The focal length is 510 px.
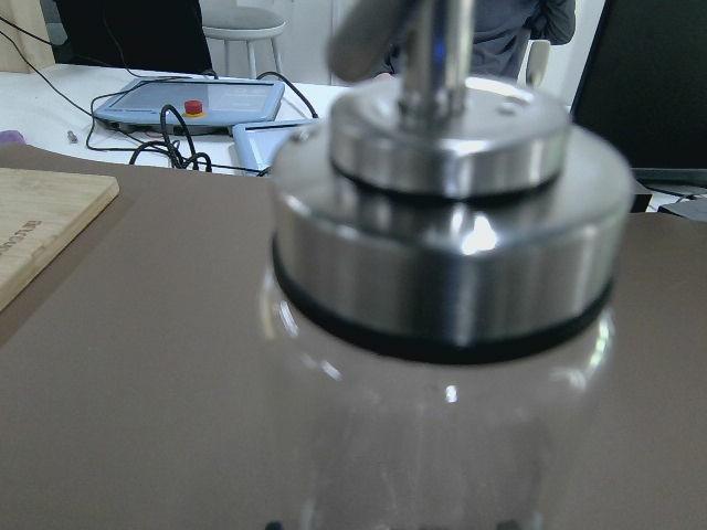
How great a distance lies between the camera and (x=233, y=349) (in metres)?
0.31

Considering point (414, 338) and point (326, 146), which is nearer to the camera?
point (414, 338)

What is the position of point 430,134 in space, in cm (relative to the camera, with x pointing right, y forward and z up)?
(4.0, 27.1, 6.9)

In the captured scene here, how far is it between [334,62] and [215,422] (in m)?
0.19

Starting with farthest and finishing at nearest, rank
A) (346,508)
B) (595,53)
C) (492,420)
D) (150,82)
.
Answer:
1. (150,82)
2. (595,53)
3. (492,420)
4. (346,508)

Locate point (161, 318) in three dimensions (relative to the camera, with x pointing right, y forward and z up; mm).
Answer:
(-125, 332, -36)

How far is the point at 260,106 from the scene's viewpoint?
0.90 meters

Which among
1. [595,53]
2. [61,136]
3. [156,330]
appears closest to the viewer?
[156,330]

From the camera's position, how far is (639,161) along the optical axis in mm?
506

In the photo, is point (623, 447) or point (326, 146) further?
point (326, 146)

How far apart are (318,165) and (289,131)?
0.52 m

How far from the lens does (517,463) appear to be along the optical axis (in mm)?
246

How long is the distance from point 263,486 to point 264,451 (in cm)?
1.9

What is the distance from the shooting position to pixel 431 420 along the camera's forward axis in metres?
0.24

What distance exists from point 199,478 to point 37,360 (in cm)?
13.2

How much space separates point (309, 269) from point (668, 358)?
0.771 ft

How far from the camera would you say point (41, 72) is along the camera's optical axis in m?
1.12

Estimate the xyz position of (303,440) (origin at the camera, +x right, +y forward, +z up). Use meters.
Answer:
(-0.026, 0.253, -0.088)

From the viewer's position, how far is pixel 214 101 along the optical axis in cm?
91.1

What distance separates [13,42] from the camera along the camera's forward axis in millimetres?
1068

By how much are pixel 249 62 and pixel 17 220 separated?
1.71 metres

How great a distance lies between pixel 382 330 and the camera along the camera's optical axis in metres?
0.27

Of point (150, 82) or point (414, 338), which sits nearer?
point (414, 338)
